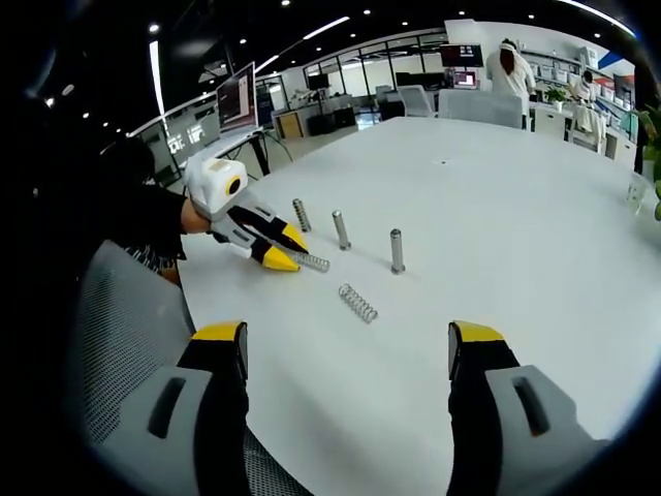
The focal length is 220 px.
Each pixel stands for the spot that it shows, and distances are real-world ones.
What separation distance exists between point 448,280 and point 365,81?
18.798 ft

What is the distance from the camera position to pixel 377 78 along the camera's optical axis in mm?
4149

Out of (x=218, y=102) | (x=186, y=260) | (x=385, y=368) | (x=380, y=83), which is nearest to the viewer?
(x=385, y=368)

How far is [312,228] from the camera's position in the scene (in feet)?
1.283

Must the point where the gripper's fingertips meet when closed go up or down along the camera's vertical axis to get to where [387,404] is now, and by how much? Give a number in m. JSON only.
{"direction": "down", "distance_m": 0.077}

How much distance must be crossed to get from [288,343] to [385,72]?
557.6 centimetres

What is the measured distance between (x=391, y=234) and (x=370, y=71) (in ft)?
18.584

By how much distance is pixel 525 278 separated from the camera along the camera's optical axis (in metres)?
0.192

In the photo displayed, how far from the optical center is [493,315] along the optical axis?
0.574 feet

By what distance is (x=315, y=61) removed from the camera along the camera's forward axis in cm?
465.3

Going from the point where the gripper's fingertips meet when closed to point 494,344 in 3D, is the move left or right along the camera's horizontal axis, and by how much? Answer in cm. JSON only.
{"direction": "right", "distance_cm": 6.2}

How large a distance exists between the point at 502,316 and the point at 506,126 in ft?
3.638

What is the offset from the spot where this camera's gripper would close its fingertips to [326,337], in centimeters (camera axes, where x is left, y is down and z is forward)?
(1.6, 4.2, 8.4)

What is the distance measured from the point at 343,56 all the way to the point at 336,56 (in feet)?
0.731

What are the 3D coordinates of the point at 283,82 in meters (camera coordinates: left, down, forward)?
(1.530, -4.305, 4.829)

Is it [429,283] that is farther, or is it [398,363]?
[429,283]

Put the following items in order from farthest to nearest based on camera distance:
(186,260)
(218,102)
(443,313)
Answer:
(218,102) → (186,260) → (443,313)

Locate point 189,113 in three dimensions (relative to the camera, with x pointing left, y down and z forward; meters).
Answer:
(3.705, -3.083, 3.836)

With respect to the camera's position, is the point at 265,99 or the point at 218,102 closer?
the point at 218,102

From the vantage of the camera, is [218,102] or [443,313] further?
[218,102]

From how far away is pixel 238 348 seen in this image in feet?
0.250

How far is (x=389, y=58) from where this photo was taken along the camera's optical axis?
3.690 metres

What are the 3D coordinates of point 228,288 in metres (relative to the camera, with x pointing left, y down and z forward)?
(0.170, 0.080, 0.302)

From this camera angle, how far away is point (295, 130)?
4406 millimetres

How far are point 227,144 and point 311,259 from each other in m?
0.573

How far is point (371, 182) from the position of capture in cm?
50.4

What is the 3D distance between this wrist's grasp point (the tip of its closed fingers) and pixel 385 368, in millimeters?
80
